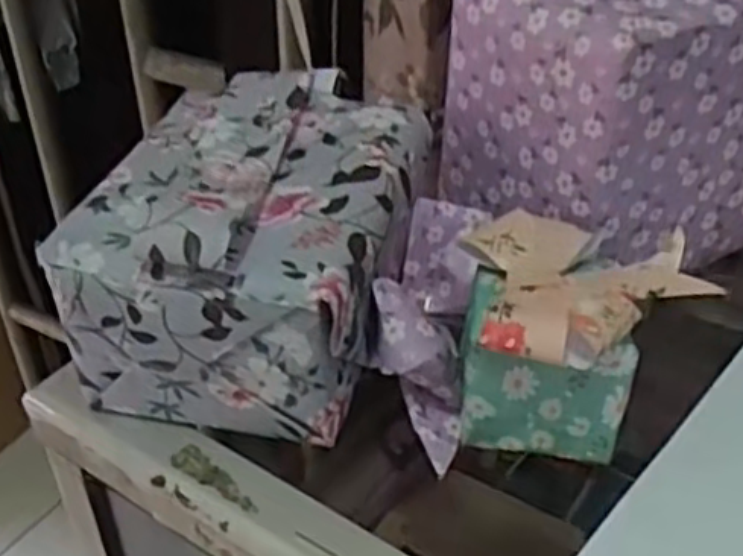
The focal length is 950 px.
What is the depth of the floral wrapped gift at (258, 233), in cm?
41.4
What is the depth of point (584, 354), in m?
0.328
